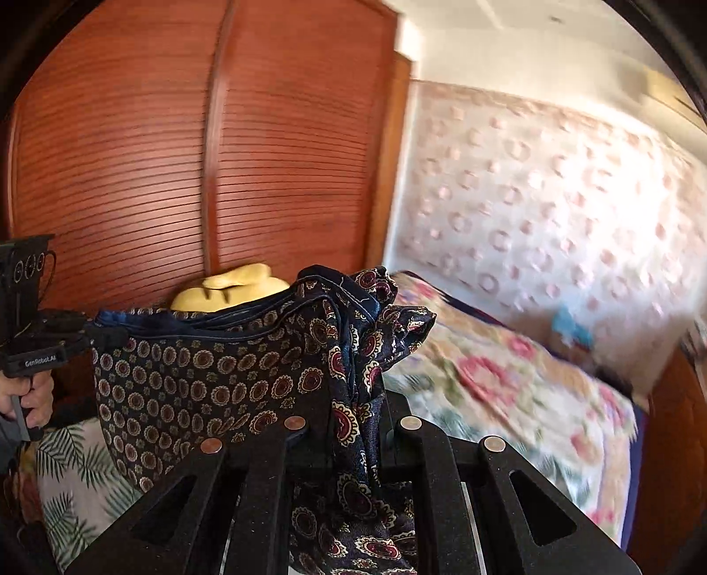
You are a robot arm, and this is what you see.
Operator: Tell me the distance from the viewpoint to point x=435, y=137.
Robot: Point x=435, y=137 lies at roughly 1643 millimeters from the camera.
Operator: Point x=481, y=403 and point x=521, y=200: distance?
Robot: The straight-line distance between point x=481, y=403 and point x=521, y=200 is 1318 millimeters.
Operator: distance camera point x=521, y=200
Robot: Seen from the camera, point x=521, y=200 lies at a depth of 1403 millimeters.
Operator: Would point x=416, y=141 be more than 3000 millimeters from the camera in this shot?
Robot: Nope.
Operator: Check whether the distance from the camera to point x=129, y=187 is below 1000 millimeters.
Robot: Yep.
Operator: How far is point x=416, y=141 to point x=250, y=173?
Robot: Measured in 3D, the distance from point x=416, y=141 to point x=250, y=173 is 1498 millimeters.
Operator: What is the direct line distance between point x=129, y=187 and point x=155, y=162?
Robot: distance from point x=129, y=187 to point x=155, y=162 is roughly 94 millimeters
